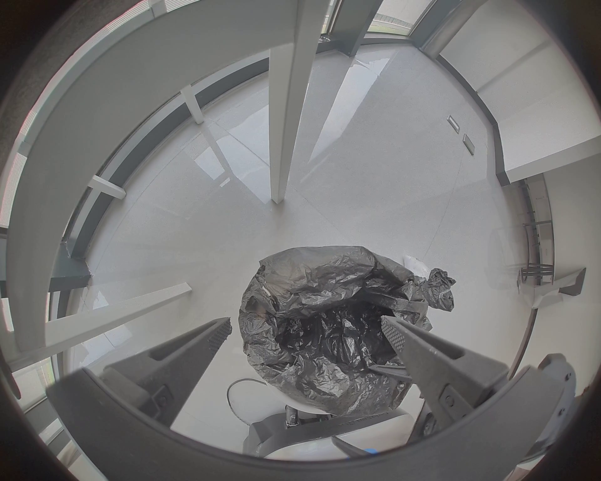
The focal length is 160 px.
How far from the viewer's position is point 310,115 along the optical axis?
1.496ft

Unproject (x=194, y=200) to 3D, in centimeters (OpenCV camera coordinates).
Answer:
(-28.2, -10.9, 37.8)

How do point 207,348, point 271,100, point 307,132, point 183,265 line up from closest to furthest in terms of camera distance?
point 207,348
point 271,100
point 183,265
point 307,132

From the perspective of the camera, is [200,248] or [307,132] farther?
[307,132]

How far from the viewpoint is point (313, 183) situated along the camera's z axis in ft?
1.433

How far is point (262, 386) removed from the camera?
14.50 inches

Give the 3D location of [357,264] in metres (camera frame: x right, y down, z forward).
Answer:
(0.067, 0.027, 0.182)

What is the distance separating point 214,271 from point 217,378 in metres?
0.324

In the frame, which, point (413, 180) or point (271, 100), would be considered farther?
point (413, 180)

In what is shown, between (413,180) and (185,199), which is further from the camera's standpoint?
(413,180)

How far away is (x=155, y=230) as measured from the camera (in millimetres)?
352

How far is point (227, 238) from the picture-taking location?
38.8 cm

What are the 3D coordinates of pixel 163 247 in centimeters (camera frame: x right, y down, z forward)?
(-36.8, 1.6, 35.5)

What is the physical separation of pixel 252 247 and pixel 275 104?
32.3 centimetres

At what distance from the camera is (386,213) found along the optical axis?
18.48 inches

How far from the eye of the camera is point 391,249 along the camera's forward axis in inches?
18.26

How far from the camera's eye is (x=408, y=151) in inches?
20.16

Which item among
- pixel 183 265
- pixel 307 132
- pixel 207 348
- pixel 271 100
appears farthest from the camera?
pixel 307 132

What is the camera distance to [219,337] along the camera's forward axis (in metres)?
0.080

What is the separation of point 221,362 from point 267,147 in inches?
24.50

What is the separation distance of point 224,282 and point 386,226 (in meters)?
0.488

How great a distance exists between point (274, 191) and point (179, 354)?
34.1 centimetres

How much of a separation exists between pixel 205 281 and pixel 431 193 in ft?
2.697
